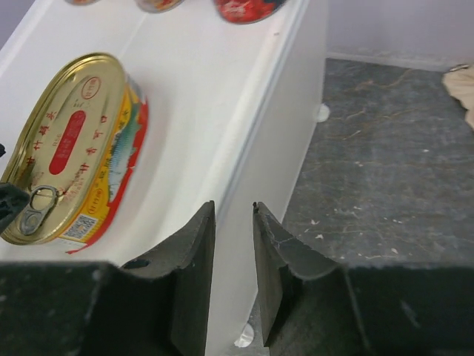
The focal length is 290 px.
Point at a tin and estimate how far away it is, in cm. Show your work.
Location: (72, 159)
Edges: (37, 243), (117, 60)
Span in pixels = √((117 − 37)² + (243 − 60)²) = 200 px
True span ≈ 13.8 cm
Depth = focal length × true span / span in pixels = 290 × 13.8 / 200 = 20.0 cm
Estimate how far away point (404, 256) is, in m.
0.432
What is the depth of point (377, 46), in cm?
52.2
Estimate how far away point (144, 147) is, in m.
0.233
